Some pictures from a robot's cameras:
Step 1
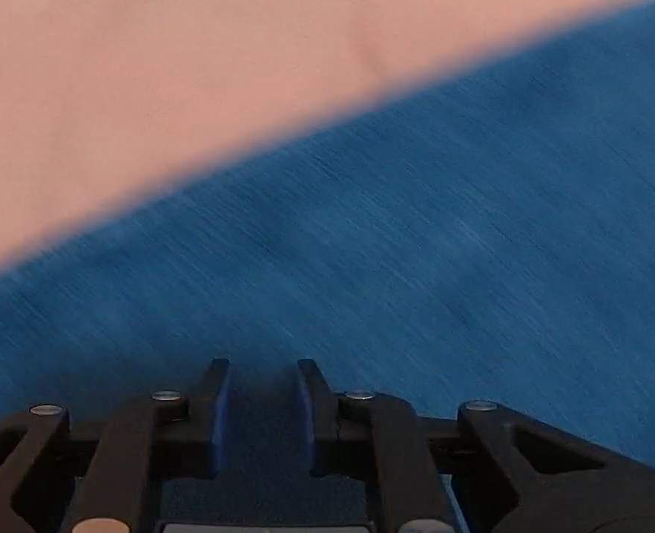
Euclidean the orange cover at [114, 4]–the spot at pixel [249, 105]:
10 centimetres
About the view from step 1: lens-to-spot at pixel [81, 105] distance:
21 centimetres
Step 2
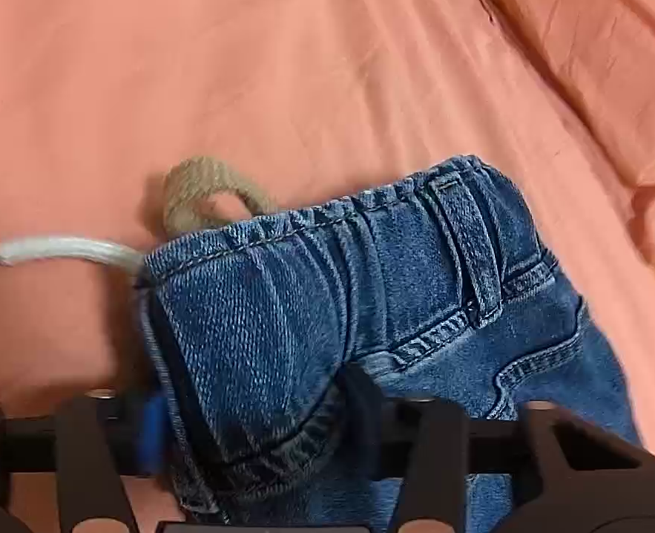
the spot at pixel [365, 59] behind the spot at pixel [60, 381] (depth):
16 centimetres
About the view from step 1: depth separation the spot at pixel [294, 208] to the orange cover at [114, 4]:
6 centimetres
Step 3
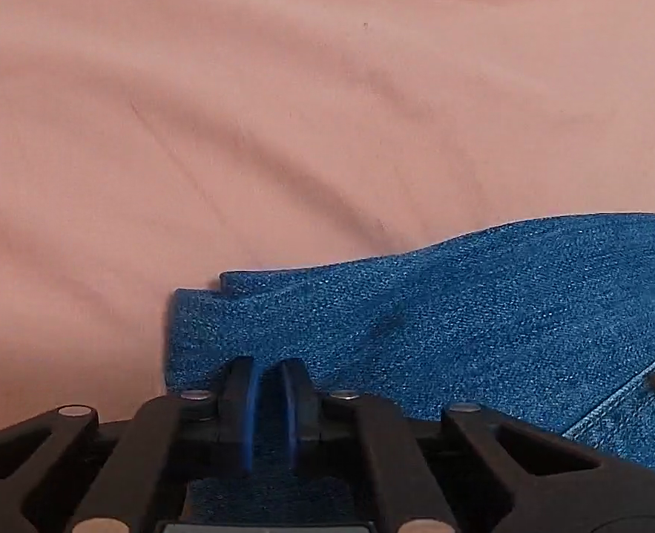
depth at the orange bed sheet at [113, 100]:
18 centimetres
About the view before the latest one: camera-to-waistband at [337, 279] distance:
15 centimetres
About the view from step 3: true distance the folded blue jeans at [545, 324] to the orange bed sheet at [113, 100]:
16 centimetres
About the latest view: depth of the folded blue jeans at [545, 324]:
15 centimetres
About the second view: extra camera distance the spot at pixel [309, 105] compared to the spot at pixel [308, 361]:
8 centimetres
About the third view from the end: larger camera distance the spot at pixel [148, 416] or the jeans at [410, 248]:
The jeans at [410, 248]
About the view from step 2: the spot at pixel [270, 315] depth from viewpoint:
13 centimetres
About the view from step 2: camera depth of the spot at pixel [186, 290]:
13 centimetres
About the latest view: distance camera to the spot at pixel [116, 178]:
17 centimetres
